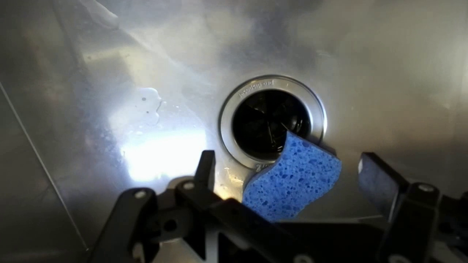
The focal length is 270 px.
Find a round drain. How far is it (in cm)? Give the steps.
Pixel: (272, 106)
Endpoints: (223, 140), (315, 96)
Size in the image = √((315 − 223)² + (140 − 96)²) = 102 px
Actual size ≈ 11.4 cm
Distance = focal length × actual size / size in the image = 270 × 11.4 / 102 = 30.2 cm
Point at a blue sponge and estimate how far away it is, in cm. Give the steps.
Pixel: (298, 179)
Endpoints: (271, 165), (314, 200)
Size in the image = √((314 − 271)² + (200 − 165)²) = 55 px
Actual size ≈ 6.5 cm
Distance = focal length × actual size / size in the image = 270 × 6.5 / 55 = 31.9 cm
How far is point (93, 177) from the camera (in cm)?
33.6
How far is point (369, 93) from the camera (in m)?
0.281
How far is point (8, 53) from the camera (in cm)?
28.2
